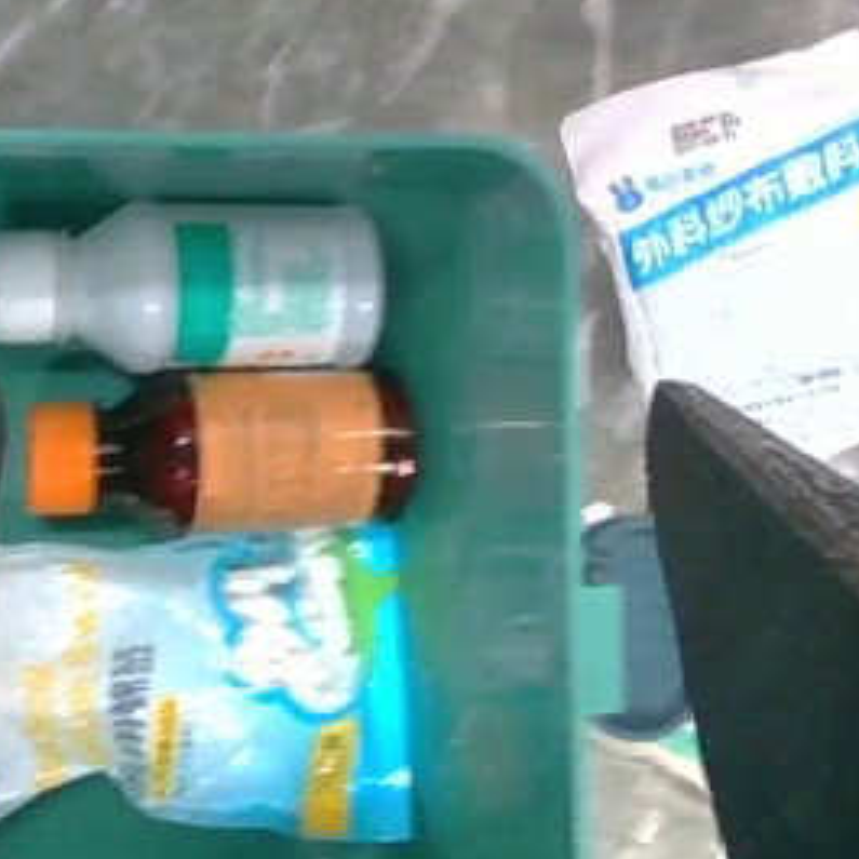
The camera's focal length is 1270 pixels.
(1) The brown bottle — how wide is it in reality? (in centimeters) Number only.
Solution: 3.9
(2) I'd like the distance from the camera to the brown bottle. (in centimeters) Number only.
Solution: 31.9
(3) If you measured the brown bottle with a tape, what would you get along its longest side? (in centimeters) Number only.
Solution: 10.0
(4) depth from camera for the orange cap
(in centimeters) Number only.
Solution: 31.6
